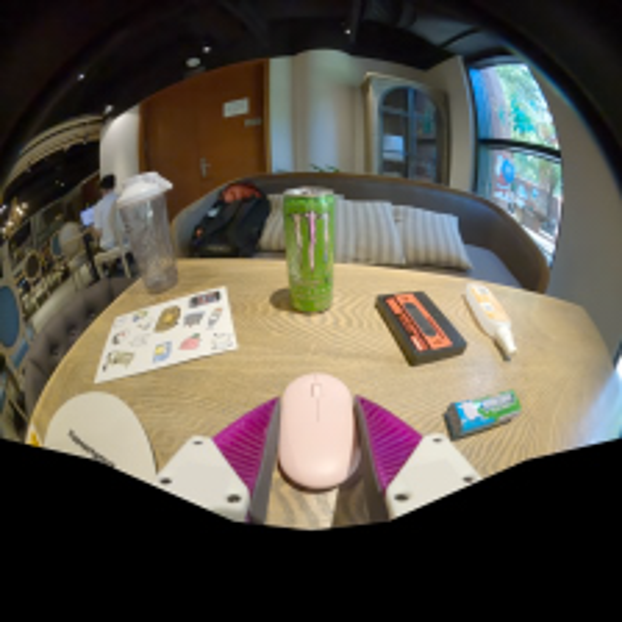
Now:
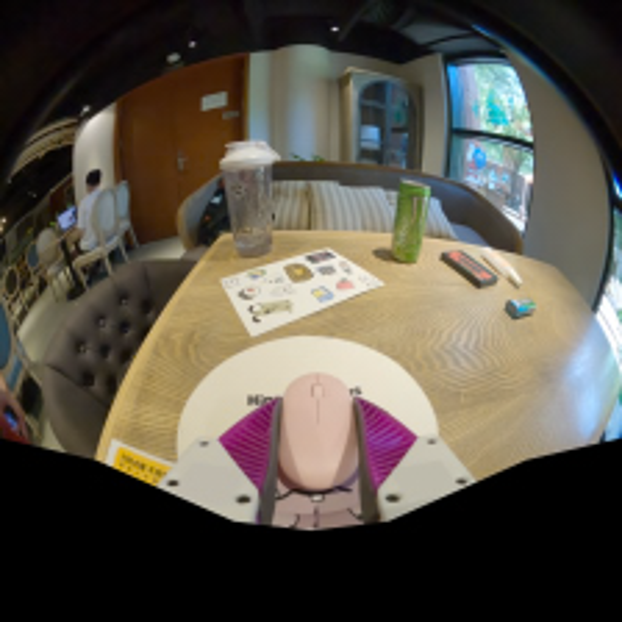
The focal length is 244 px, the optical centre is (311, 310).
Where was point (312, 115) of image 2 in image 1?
[334, 123]
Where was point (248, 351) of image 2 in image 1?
[85, 395]
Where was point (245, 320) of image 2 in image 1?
[100, 366]
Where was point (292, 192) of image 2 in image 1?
hidden
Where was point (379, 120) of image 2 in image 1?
[403, 130]
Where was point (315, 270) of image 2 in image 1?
[182, 318]
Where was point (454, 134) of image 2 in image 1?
[480, 145]
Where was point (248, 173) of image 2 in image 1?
[132, 210]
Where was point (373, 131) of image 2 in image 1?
[397, 141]
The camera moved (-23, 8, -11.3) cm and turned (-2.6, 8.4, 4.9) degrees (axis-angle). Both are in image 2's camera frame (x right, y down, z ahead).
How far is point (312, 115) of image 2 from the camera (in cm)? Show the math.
Match in image 1: (334, 123)
Lens distortion: too large to triangulate
Depth by eye: about 207.9 cm
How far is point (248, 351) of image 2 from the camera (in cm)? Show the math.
Match in image 1: (85, 395)
Lens distortion: too large to triangulate
Depth by eye: about 25.6 cm
